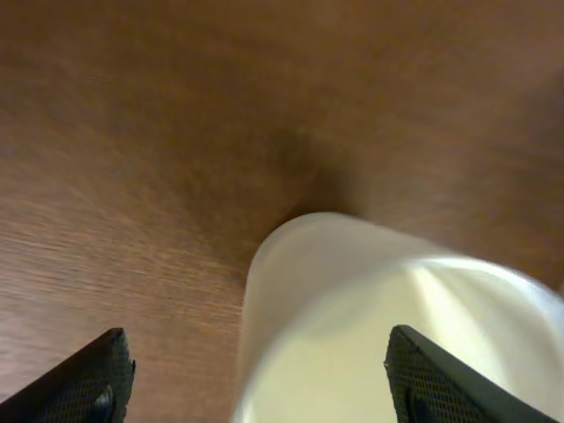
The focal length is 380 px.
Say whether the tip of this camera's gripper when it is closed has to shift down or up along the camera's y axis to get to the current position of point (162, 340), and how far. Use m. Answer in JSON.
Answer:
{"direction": "down", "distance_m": 0.021}

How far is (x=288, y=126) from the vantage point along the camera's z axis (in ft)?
0.48

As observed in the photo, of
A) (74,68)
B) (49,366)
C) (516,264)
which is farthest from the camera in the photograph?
(516,264)

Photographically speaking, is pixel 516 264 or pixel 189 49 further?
pixel 516 264

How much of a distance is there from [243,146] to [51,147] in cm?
7.1

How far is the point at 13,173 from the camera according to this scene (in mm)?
136

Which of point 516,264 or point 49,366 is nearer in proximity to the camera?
point 49,366

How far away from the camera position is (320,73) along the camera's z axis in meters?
0.14

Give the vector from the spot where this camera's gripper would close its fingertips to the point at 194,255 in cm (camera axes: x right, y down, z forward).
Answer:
(-3.0, -1.6, 5.8)

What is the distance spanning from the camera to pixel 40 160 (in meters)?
0.14

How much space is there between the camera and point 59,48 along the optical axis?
0.13 m

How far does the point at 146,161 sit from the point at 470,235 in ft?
0.46

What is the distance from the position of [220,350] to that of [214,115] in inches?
3.87

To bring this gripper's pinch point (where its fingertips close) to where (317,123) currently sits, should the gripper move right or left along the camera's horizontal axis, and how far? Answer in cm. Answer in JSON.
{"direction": "right", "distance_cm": 1.9}

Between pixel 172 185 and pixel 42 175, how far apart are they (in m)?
0.05

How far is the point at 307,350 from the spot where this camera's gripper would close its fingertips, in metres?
0.07

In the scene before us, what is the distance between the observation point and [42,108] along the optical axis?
133 millimetres

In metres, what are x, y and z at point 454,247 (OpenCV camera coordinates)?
(0.075, 0.016, 0.169)

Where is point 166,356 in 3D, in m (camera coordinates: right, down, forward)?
(-0.050, 0.062, 0.160)

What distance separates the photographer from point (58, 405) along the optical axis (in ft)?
0.20

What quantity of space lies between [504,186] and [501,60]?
0.168ft

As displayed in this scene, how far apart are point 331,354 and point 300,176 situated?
77mm

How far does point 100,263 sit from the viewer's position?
148mm

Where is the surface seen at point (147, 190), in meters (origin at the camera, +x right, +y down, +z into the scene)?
(-0.052, -0.008, 0.145)

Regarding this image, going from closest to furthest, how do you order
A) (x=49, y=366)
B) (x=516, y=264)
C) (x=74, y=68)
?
1. (x=74, y=68)
2. (x=49, y=366)
3. (x=516, y=264)

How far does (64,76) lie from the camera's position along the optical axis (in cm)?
13.2
